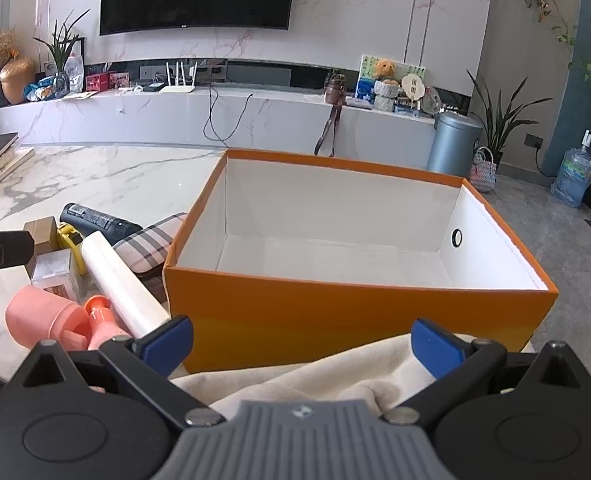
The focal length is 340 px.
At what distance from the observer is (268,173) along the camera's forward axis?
1.256 ft

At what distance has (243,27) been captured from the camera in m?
1.66

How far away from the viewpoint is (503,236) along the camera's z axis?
0.941 feet

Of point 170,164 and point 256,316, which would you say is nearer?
point 256,316

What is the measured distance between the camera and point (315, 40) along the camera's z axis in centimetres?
169.5

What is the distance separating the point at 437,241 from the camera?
424 mm

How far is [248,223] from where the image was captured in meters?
0.42

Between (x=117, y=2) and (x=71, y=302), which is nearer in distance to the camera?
(x=71, y=302)

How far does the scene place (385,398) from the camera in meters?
0.14

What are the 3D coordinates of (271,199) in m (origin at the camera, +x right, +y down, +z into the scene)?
(-0.028, -0.048, 0.400)

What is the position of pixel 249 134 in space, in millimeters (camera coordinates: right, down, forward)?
(-251, -578, 1780)

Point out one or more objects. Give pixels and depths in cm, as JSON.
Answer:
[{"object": "orange box", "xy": [354, 314], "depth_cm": 21.1}]

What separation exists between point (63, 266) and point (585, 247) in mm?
2130

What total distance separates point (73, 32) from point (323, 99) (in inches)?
70.32

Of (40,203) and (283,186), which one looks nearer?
(283,186)

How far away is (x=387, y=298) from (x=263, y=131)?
1.70 metres

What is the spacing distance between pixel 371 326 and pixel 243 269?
191 millimetres

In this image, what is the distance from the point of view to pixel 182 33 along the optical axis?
1.67 meters
